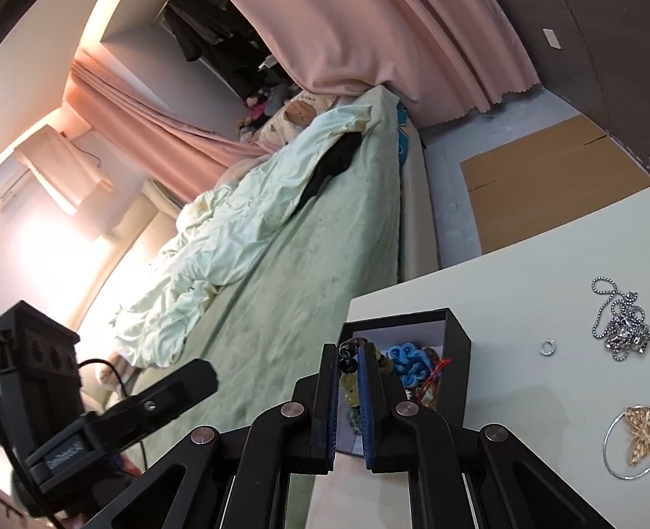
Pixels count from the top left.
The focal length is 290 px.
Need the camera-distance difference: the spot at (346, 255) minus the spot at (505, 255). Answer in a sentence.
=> Measured from the camera, the spot at (346, 255) sits behind the spot at (505, 255) by 22.1 cm.
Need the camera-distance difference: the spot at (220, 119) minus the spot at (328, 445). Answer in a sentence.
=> Measured from the camera, the spot at (220, 119) sits behind the spot at (328, 445) by 194.9 cm.
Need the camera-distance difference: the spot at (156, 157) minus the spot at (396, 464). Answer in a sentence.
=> Measured from the camera, the spot at (156, 157) sits behind the spot at (396, 464) by 184.1 cm.
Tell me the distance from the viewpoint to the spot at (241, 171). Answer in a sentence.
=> The spot at (241, 171) sits 159.8 cm from the camera.
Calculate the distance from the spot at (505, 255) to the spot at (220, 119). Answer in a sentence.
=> The spot at (505, 255) and the spot at (220, 119) are 234.9 cm apart.
